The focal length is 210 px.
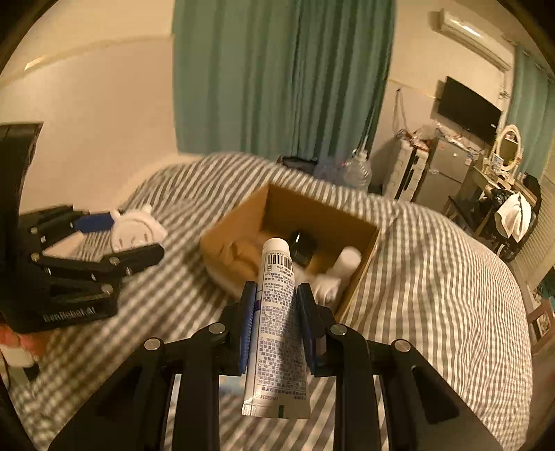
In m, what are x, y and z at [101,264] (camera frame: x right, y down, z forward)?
(-0.097, 0.017, 0.087)

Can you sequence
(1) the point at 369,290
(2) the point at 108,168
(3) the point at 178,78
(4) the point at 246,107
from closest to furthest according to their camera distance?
(1) the point at 369,290, (2) the point at 108,168, (3) the point at 178,78, (4) the point at 246,107

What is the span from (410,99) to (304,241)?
2.017 meters

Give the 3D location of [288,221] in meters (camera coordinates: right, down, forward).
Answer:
(0.021, -0.021, 0.412)

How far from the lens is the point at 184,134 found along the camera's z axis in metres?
0.871

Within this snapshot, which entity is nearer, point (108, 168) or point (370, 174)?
point (108, 168)

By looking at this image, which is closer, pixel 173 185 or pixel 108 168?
pixel 173 185

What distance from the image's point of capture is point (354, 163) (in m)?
1.498

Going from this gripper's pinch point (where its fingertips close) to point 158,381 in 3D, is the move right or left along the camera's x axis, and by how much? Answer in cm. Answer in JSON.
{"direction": "left", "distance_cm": 4.1}

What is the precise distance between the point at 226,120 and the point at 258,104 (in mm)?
394

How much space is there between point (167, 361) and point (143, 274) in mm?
250

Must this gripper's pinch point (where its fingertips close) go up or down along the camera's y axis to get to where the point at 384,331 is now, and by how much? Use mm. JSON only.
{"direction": "down", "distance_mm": 89}

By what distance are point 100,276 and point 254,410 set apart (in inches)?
3.80

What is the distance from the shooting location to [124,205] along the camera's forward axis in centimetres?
42.3

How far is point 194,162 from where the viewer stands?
19.39 inches

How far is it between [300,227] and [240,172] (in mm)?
197

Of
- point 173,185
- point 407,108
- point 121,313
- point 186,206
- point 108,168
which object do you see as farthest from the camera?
point 407,108

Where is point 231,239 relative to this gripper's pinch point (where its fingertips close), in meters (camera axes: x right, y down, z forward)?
(-0.078, -0.026, 0.219)

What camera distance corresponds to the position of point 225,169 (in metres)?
0.474

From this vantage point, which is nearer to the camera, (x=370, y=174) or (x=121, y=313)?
(x=121, y=313)

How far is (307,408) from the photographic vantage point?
6.2 cm

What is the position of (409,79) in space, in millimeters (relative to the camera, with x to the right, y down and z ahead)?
(1221, -1412, 1306)

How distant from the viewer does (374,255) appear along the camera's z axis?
0.372 meters

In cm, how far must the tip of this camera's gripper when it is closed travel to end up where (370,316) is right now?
20.3

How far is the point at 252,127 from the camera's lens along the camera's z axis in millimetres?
1450

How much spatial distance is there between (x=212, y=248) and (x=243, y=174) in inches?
9.23

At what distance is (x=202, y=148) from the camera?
42.05 inches
